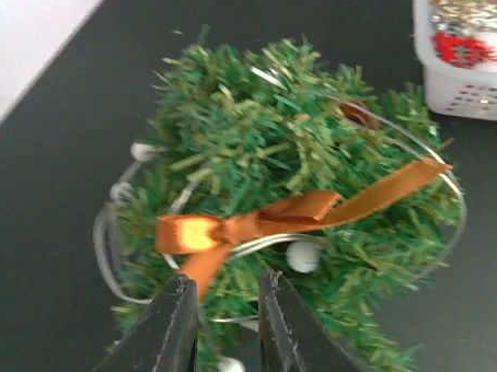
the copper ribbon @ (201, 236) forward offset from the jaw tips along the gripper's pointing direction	6 centimeters
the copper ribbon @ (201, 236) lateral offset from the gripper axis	1 centimeter left
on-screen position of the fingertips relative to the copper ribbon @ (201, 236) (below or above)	below
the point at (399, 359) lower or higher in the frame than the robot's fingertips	lower
